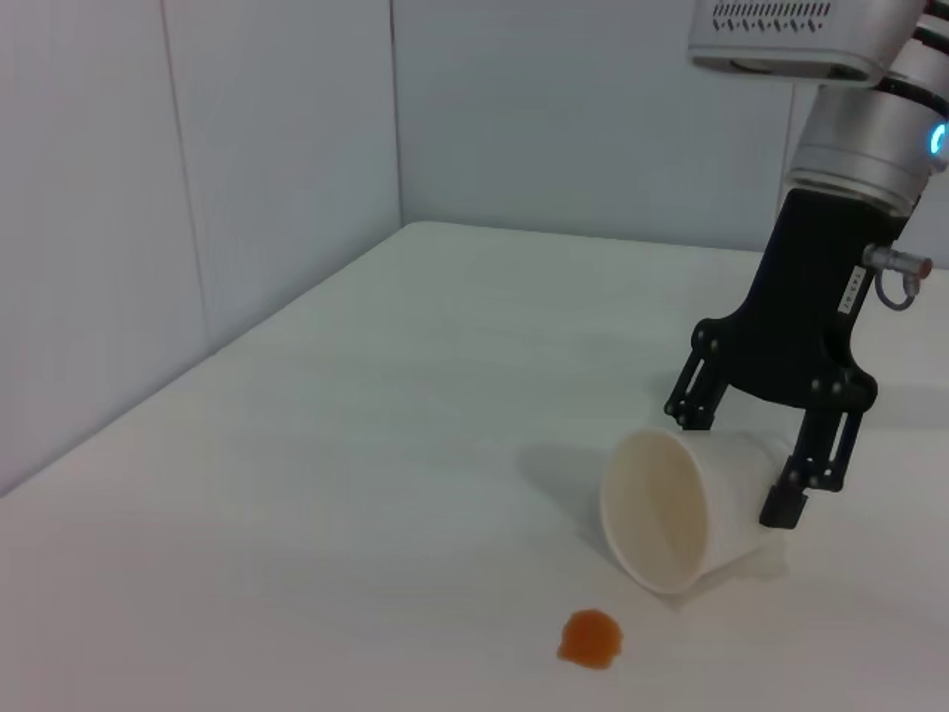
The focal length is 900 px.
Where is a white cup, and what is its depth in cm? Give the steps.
Location: (684, 496)
Opposite edges: (601, 508), (758, 516)
Size in pixels = √((758 - 601)² + (516 - 508)²) = 157 px
Actual size ≈ 7.1 cm
Depth = focal length · actual size / size in pixels = 900 · 7.1 / 157 = 40.7 cm
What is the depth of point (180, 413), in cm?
57.1
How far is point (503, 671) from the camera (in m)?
0.372
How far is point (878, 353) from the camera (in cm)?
67.6
